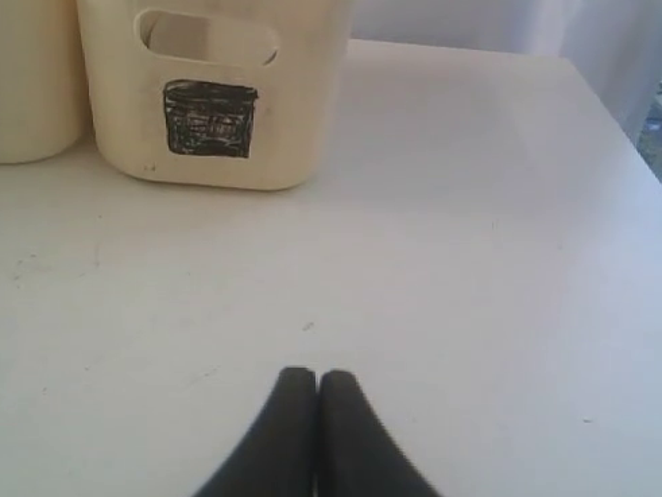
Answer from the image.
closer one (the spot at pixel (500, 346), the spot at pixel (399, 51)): the spot at pixel (500, 346)
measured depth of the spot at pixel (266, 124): 39.6 centimetres
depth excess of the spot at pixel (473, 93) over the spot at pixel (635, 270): 18.9 centimetres
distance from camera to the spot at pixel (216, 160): 41.3 centimetres
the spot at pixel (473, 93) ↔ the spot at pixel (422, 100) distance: 5.1 centimetres
